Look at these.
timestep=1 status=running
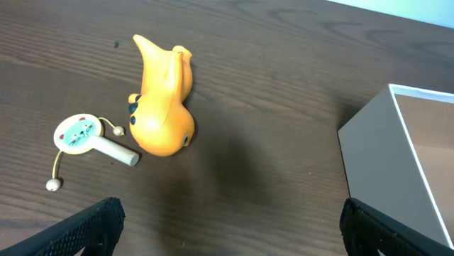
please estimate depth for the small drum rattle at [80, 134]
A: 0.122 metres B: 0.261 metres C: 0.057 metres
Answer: B
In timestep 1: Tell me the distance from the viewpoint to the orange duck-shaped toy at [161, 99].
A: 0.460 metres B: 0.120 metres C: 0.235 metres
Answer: C
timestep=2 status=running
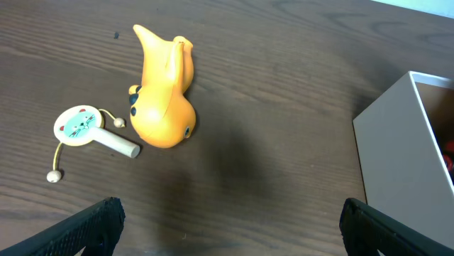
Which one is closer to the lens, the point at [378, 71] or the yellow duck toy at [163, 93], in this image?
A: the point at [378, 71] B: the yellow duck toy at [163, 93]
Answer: B
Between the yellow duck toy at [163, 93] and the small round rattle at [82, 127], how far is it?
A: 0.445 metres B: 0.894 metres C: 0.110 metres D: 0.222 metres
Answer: C
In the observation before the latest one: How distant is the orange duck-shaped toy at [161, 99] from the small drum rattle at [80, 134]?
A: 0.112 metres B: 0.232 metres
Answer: A
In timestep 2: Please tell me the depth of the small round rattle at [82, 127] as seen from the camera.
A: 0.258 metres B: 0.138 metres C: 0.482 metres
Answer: A
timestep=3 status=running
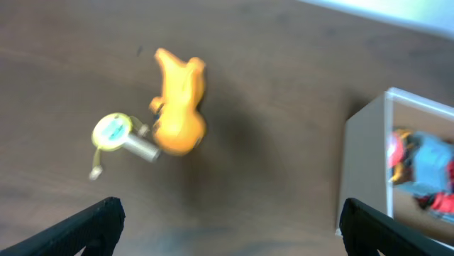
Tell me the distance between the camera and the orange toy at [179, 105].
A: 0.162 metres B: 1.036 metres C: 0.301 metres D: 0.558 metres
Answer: C
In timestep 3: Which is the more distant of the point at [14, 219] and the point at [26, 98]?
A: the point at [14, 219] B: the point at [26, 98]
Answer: B
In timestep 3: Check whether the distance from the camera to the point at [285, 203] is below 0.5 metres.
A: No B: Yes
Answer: B
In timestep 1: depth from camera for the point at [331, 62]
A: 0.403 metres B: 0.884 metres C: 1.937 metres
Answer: A
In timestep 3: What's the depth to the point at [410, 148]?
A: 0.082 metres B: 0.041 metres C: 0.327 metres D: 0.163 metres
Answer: C
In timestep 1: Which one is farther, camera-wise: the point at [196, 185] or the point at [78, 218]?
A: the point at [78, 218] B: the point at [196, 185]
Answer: B
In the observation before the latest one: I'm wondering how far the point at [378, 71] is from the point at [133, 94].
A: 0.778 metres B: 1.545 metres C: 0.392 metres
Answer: C
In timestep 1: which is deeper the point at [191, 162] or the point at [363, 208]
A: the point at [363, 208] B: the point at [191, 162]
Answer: B
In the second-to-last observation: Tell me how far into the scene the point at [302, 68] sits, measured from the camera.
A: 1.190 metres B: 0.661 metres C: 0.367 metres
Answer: C
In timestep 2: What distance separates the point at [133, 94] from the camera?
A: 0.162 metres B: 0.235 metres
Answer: B
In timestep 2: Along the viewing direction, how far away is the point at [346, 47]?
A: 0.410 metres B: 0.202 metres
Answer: A
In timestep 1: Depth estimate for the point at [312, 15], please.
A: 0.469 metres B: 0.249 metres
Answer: A
